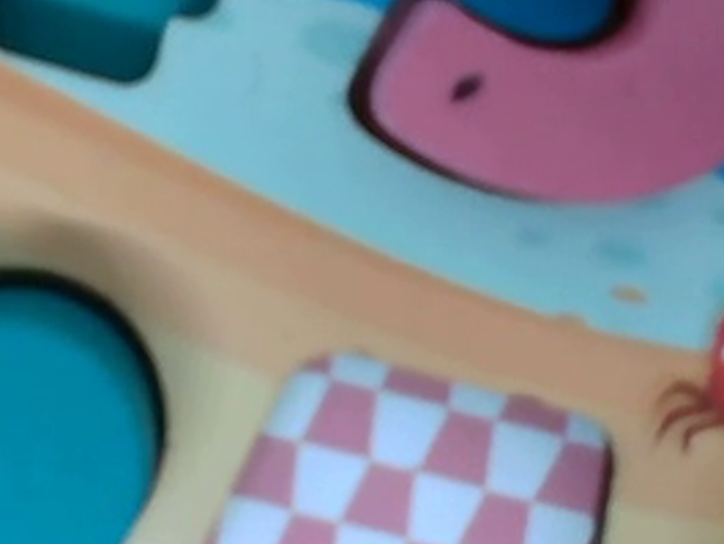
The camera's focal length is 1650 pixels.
From the lens, the spot at (x=539, y=520) is about 4 inches away.
The spot at (x=681, y=425) lies at roughly 4 inches from the camera.
Along the camera's viewing axis, the spot at (x=504, y=364) is 4 inches out.
